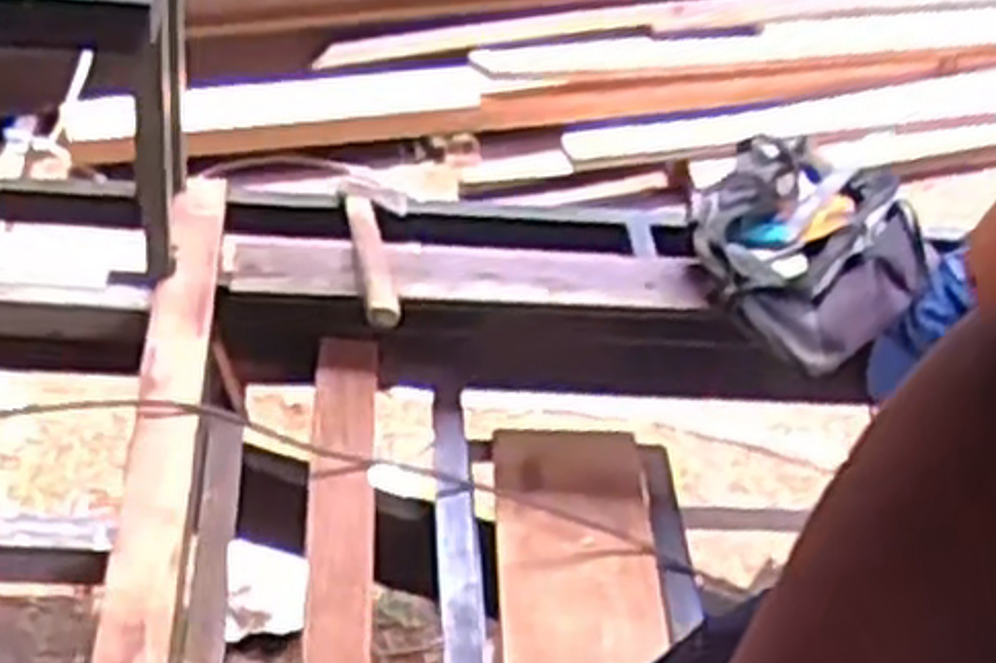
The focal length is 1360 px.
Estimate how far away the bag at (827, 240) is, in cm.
161.6
